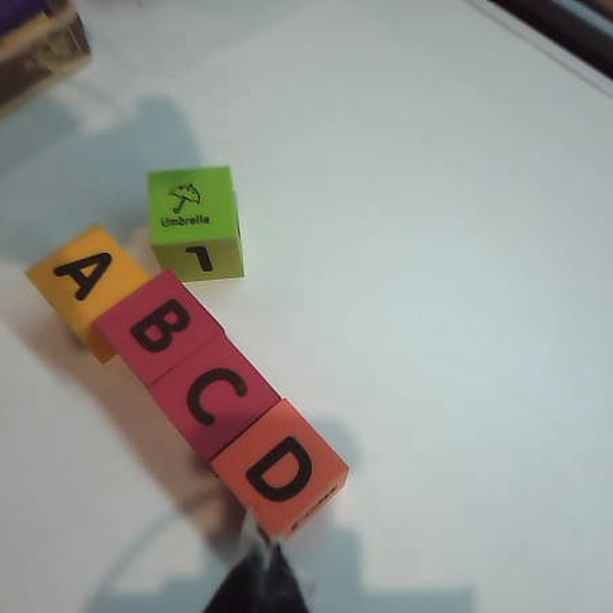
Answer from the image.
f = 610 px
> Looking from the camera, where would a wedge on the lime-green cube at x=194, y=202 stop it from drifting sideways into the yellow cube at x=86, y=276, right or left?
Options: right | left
left
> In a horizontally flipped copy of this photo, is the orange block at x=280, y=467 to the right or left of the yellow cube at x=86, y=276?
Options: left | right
left
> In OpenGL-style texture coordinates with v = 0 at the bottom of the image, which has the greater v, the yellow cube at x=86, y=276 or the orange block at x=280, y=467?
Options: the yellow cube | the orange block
the yellow cube
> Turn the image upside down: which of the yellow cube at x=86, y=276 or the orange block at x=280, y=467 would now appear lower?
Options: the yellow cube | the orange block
the yellow cube
